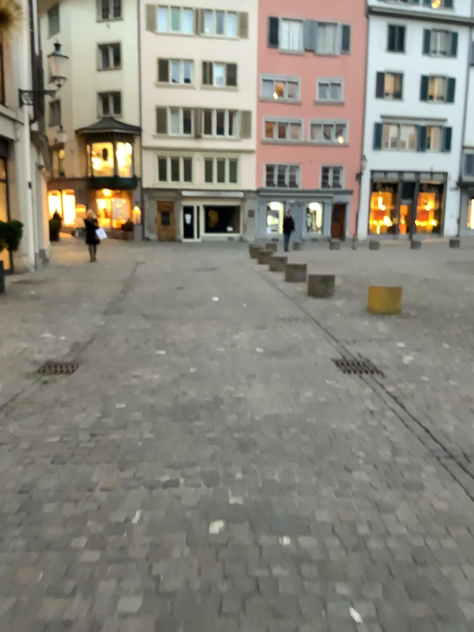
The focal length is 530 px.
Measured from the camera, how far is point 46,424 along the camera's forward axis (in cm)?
360

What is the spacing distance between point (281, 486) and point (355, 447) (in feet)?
2.49

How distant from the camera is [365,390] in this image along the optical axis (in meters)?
4.53

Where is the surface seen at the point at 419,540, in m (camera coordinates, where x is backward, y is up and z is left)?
(-2.33, -1.02, -0.81)

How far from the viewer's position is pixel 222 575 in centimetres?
205

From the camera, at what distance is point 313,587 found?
2.00 meters

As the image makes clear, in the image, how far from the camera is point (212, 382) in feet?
15.0

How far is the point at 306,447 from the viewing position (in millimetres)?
3291

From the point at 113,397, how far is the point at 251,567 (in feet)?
7.57

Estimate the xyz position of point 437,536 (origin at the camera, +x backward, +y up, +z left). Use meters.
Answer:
(-2.38, -1.01, -0.90)

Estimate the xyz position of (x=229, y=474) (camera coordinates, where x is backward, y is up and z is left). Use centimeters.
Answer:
(-289, -90, 3)

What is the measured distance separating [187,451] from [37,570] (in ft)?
3.96

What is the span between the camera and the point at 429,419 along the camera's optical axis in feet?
12.6

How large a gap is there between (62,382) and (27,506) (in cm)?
209

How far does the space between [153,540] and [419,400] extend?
2754 mm

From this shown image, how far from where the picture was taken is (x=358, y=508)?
102 inches

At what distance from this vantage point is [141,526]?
7.77ft
